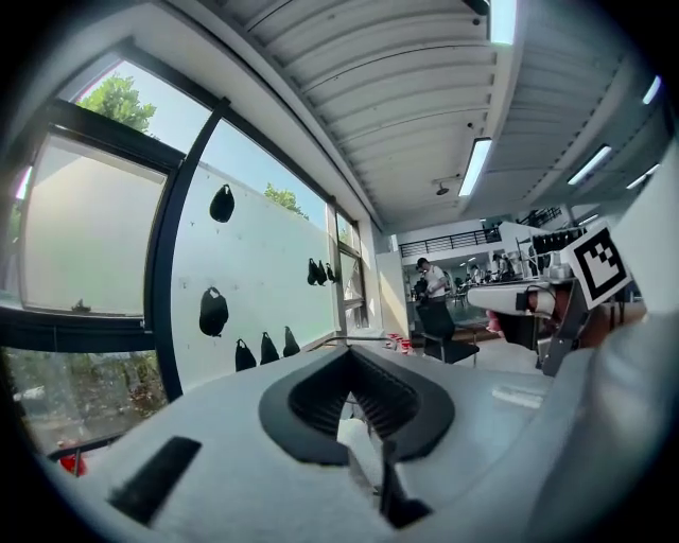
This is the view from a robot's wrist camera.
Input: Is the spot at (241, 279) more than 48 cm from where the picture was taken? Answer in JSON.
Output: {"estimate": true}
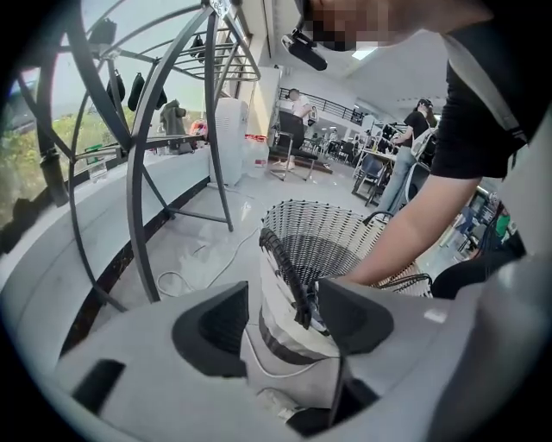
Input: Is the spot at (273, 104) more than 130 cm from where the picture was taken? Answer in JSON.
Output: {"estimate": true}
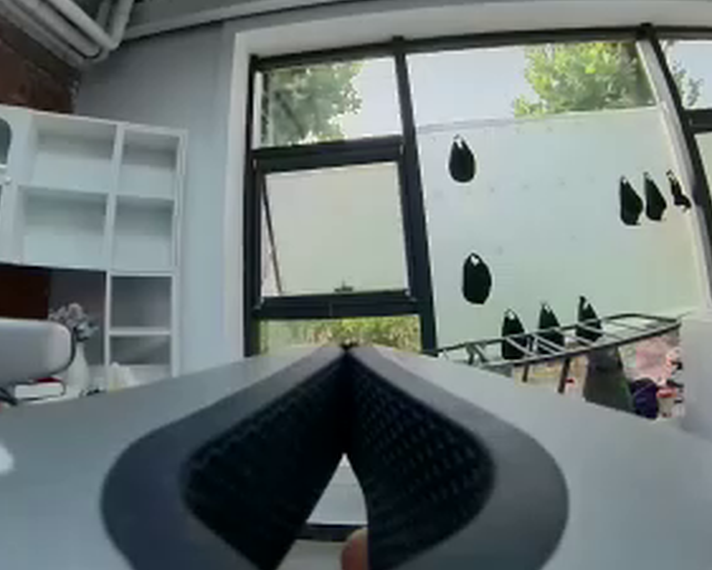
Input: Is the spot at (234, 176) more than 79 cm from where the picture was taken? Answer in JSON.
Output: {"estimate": true}
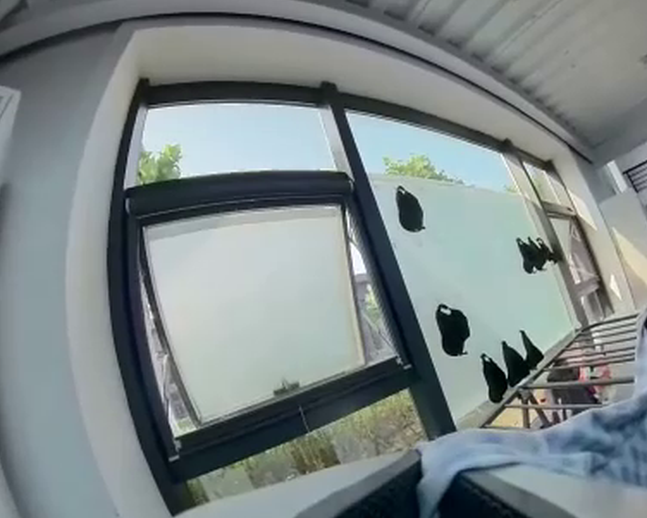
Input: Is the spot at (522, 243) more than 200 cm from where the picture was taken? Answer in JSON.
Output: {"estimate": false}
